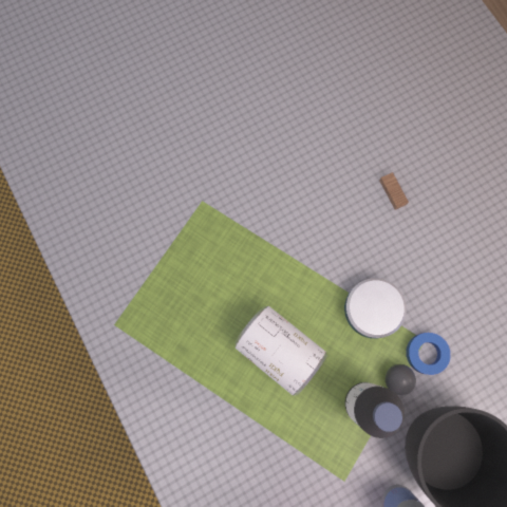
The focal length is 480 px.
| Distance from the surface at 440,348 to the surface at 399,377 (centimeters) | 8.0 cm |
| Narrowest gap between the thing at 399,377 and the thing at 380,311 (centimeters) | 4.1 cm |
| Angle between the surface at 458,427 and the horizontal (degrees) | 0 degrees |
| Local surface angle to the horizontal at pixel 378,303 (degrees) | 0 degrees |
